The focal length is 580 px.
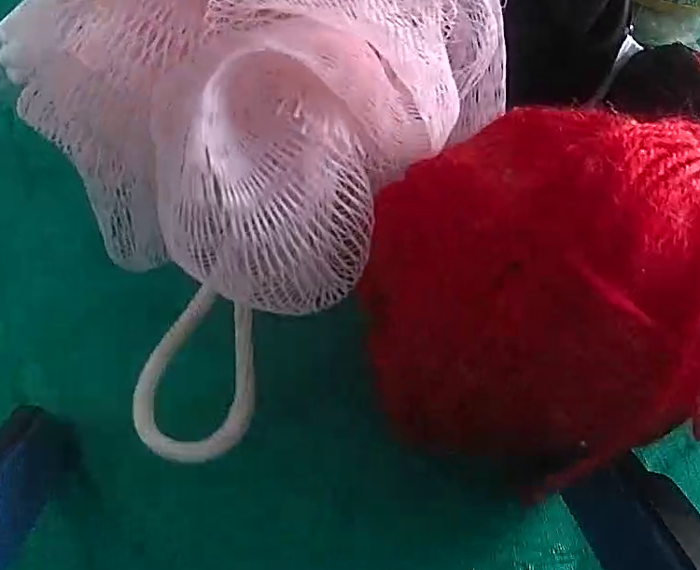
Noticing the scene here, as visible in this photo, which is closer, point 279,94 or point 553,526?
point 279,94

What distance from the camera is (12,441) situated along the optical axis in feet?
0.298

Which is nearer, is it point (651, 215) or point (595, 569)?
point (651, 215)

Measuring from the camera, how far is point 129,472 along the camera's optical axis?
0.108 metres

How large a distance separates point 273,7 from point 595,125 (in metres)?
0.050

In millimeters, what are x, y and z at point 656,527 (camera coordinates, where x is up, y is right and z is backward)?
(-38, 48, -75)

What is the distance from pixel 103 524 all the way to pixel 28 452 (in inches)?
0.87

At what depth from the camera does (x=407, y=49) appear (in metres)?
0.083

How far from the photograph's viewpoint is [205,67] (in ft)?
0.247

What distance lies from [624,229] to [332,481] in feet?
0.241

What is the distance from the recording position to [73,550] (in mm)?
98

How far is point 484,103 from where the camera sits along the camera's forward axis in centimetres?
10.3

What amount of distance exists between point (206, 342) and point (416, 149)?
6.4cm

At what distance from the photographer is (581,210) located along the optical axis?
0.233 feet

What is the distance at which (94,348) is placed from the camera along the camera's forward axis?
12.0 cm

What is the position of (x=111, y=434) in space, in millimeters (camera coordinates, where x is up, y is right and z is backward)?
(-32, -49, -111)

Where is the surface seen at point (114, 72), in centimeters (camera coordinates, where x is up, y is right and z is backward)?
(3.3, -3.7, -8.1)

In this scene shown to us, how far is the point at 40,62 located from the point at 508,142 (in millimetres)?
80

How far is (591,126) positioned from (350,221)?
38 mm

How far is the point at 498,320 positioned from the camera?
0.077 metres

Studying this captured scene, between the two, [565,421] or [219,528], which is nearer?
[565,421]
